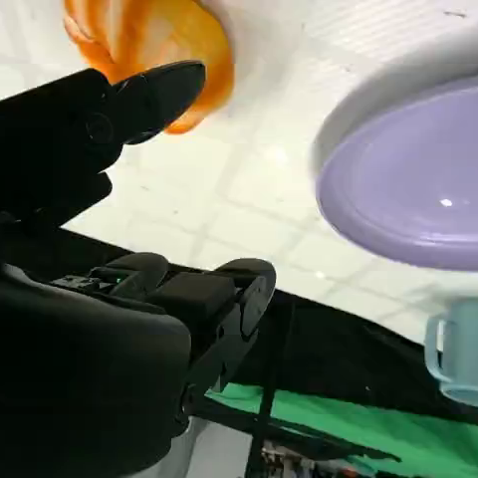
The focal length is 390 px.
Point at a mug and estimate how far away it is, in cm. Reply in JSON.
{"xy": [476, 370], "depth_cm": 37.6}
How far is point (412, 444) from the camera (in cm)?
86.7
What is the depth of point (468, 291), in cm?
40.2
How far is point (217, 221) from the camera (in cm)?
40.1
